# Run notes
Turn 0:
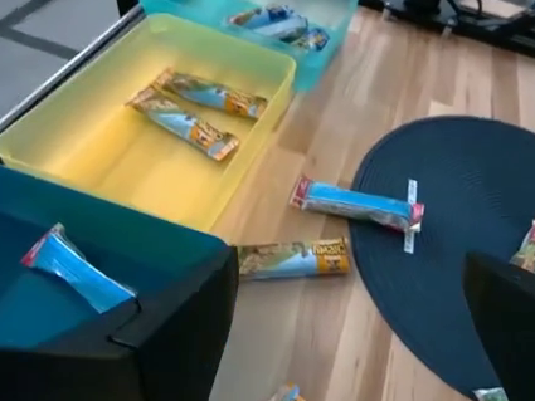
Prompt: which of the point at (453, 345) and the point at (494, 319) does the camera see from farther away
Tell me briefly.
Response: Farther: the point at (453, 345)

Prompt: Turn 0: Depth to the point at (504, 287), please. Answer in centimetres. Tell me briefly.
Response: Approximately 8.0 centimeters.

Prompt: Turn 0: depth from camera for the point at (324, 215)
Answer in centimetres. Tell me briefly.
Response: Depth: 42.4 centimeters.

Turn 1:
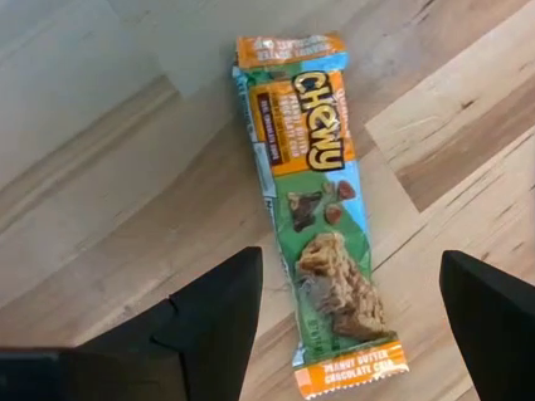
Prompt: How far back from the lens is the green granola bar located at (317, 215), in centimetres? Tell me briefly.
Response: About 14.2 centimeters from the camera.

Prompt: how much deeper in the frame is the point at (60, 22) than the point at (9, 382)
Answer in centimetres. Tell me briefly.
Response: Around 10.1 centimeters, I think.

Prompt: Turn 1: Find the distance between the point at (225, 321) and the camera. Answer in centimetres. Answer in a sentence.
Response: That's 7.6 centimeters.

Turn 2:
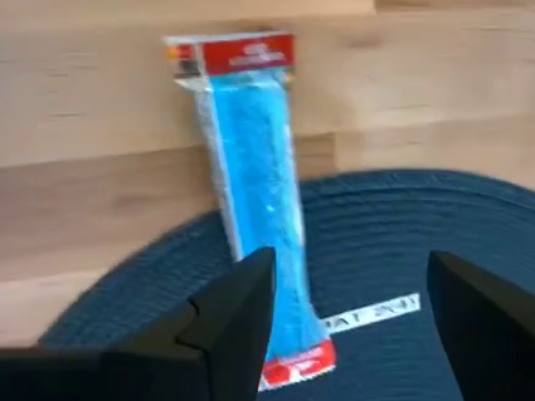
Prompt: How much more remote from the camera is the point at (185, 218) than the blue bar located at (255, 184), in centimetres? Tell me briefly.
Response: Around 2.4 centimeters, I think.

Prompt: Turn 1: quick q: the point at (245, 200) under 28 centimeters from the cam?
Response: Yep.

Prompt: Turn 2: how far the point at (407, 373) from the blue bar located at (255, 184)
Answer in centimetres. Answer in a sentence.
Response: It comes to 13.2 centimeters.

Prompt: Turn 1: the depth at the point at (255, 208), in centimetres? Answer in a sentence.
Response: It's about 15.6 centimeters away.

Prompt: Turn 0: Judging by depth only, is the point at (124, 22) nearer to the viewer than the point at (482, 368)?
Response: Nope.

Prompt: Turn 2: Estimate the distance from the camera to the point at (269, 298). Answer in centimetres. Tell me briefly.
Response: Roughly 9.7 centimeters.

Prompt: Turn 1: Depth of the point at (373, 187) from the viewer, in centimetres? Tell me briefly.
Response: Somewhere near 15.9 centimeters.

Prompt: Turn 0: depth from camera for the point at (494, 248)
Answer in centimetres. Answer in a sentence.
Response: It's 40.7 centimeters away.

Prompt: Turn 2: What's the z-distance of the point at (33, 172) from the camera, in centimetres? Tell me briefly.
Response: Roughly 15.8 centimeters.

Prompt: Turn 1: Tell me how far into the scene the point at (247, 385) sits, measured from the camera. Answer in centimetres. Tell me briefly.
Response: Roughly 17.0 centimeters.

